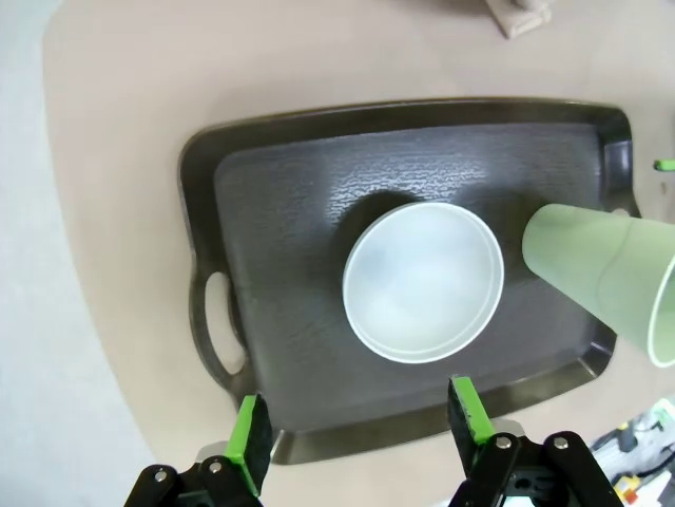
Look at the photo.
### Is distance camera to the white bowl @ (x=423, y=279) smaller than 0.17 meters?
Nope

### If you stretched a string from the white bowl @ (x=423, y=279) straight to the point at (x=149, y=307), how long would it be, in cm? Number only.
21.6

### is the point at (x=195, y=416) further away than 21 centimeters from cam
Yep

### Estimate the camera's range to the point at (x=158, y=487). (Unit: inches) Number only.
3.2

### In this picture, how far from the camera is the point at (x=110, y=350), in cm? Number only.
27.1

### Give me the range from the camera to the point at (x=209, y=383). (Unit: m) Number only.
0.298

